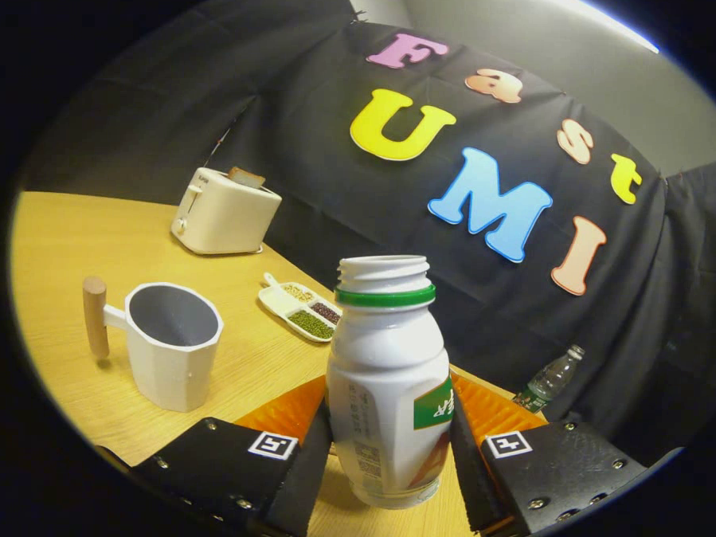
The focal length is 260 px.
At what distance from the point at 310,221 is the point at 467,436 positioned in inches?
32.07

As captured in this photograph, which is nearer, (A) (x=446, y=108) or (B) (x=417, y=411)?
(B) (x=417, y=411)

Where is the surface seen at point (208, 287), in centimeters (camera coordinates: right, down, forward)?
(-26.5, 3.5, 40.5)

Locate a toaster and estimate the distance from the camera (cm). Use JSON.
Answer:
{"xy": [224, 211], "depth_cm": 49.3}

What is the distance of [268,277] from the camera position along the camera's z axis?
0.527 meters

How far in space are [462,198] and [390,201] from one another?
21.6 cm

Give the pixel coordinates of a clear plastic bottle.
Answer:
[549, 381]

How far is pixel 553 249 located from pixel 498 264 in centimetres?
20.3

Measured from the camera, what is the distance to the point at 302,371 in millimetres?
309

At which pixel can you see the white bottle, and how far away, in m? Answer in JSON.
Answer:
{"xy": [388, 390], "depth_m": 0.084}

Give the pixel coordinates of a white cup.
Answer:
(171, 344)

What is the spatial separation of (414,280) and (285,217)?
824mm

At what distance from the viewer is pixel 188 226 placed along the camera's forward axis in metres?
0.464

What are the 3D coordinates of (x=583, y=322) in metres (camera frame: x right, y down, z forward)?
(0.726, 0.202, 0.598)

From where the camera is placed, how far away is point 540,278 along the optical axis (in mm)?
648

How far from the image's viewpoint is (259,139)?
34.88 inches

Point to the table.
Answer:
(69, 247)

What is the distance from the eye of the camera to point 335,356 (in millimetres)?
100

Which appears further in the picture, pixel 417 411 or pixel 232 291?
pixel 232 291

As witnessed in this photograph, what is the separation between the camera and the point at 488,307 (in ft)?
2.259

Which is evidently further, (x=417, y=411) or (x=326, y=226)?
(x=326, y=226)

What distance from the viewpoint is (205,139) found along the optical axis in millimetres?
836
